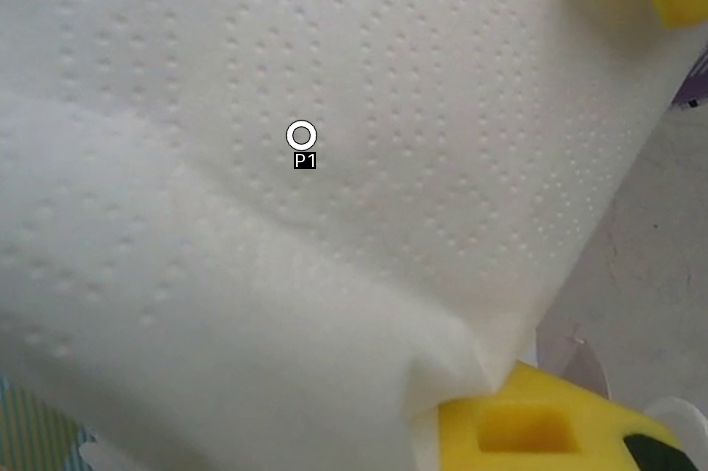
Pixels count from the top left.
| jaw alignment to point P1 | left: 1 centimetre; up: 5 centimetres |
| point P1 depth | 5 centimetres |
